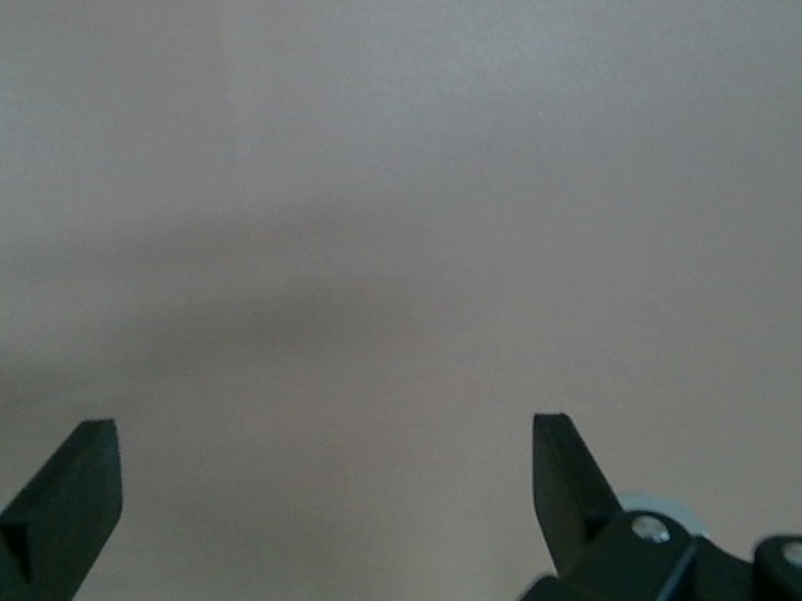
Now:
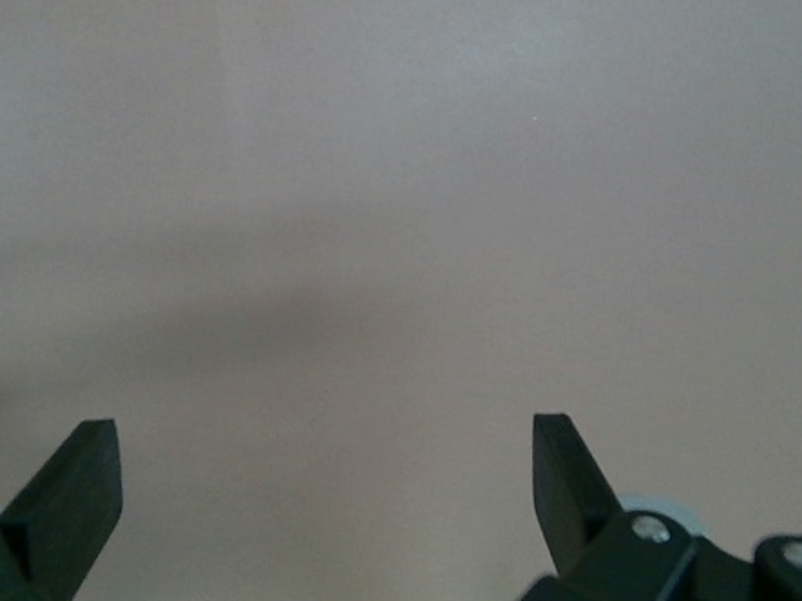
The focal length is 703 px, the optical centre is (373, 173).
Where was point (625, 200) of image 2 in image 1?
[632, 195]
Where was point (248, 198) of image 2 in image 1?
[254, 196]
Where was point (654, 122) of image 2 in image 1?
[660, 117]
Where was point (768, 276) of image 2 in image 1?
[776, 271]
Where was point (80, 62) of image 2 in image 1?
[85, 62]
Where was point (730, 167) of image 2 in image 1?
[737, 162]
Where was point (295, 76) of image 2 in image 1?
[300, 74]
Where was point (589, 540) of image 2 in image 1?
on the gripper
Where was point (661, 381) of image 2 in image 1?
[669, 377]
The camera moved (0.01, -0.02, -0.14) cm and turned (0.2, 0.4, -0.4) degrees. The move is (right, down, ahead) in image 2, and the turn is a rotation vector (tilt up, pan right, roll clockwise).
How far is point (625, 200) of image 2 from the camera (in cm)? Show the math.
Same point in image 1: (632, 195)
Lens distortion: small
With the camera's turn undone = (632, 195) rotated by (-0.2, -0.4, 0.4) degrees = (626, 199)
Parallax in x = 626 - 625 = 1 px, too small to triangulate
Depth ~ 62.5 cm
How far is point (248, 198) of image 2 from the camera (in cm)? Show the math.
Same point in image 1: (254, 196)
Lens distortion: small
With the camera's turn undone = (254, 196) rotated by (-0.2, -0.4, 0.4) degrees = (249, 198)
Parallax in x = 249 - 248 = 1 px, too small to triangulate
Depth ~ 63.1 cm
